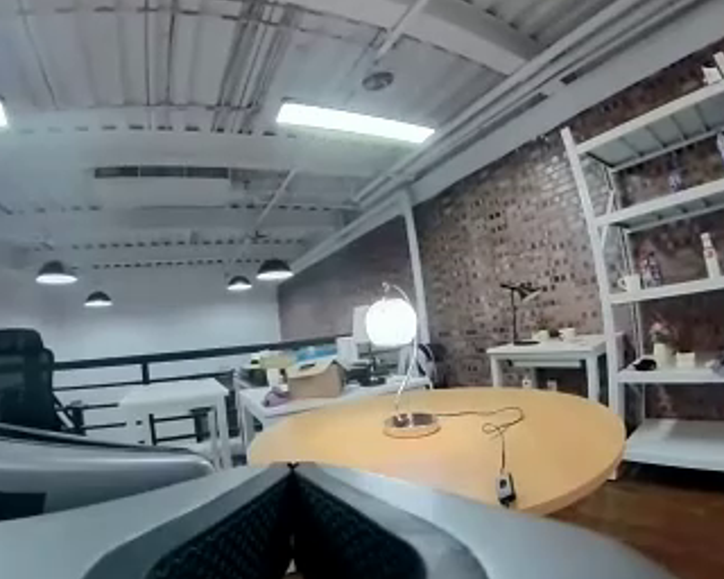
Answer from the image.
How far away from the viewer does the black office chair at <23, 376> sit in m? Number only.
1.40

the depth at the spot at pixel <519, 274> in m? Number only.
2.94

Give me the direct distance from the black office chair at <23, 376> to the spot at pixel <458, 150>. Use m. Number only.
4.11

Estimate how far the spot at pixel <519, 274> lies from the spot at pixel <252, 48> in the physical scene. Use m. Number only.
2.74

distance camera the spot at pixel <216, 238>
Use m. Number only.
5.09

Compute the depth of the spot at pixel <458, 150> in camera coordinates. Use m. Number only.
3.40

Which is closer to the camera if you compare the spot at pixel <252, 48> and the spot at pixel <10, 209>?
spot at pixel <252, 48>

